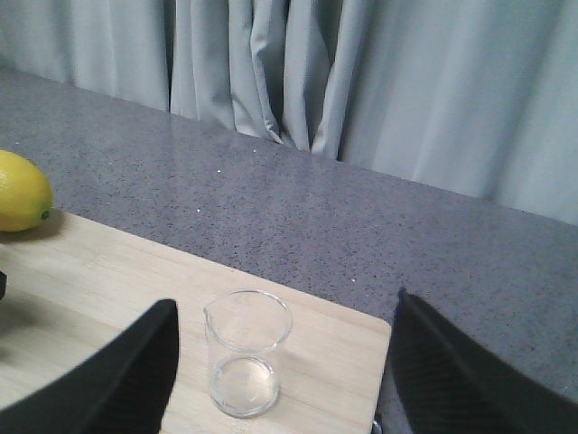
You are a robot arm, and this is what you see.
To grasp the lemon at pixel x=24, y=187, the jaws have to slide left.
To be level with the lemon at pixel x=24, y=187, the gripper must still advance 247 millimetres.
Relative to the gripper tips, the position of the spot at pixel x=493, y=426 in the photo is lower.
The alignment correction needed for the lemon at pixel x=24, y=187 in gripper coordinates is 212 millimetres to the left and 40 millimetres down.
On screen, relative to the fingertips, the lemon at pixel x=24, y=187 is higher.
